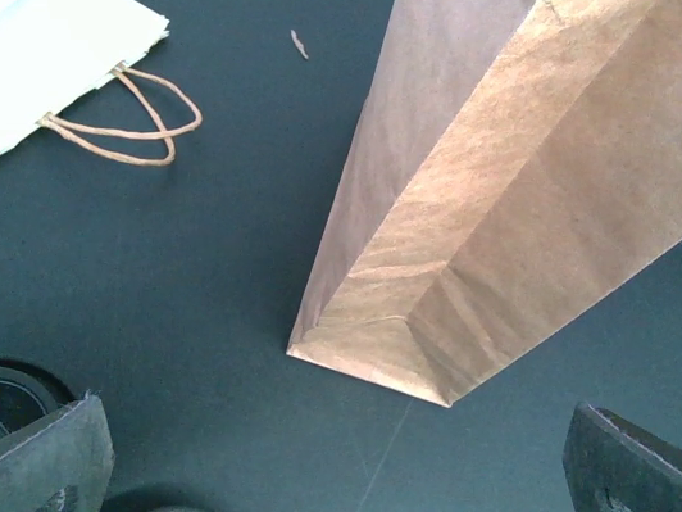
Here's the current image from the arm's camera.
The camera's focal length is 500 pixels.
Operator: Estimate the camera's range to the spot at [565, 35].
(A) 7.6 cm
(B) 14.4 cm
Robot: (B)
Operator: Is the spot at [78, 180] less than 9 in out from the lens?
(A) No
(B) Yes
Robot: (A)
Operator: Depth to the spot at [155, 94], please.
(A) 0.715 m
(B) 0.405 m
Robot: (B)
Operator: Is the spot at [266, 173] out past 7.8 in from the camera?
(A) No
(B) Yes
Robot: (B)
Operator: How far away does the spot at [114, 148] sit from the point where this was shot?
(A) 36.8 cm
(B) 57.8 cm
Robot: (A)
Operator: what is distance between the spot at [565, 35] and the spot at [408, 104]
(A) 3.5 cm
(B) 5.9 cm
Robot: (B)
